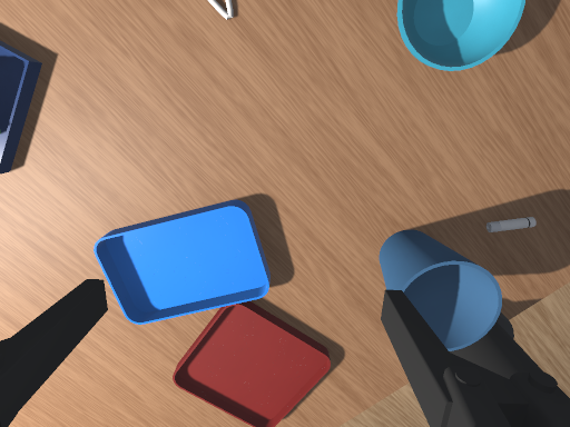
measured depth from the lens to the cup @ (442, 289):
33.2 cm
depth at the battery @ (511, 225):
33.8 cm
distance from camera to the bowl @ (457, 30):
28.8 cm
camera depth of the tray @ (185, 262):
36.5 cm
